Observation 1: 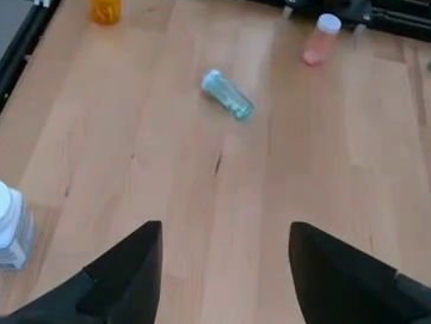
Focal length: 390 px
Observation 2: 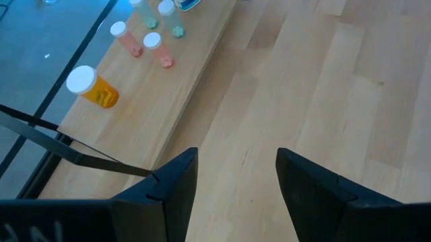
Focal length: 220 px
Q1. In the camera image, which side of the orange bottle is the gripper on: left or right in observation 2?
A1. right

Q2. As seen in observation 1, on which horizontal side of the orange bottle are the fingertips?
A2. left

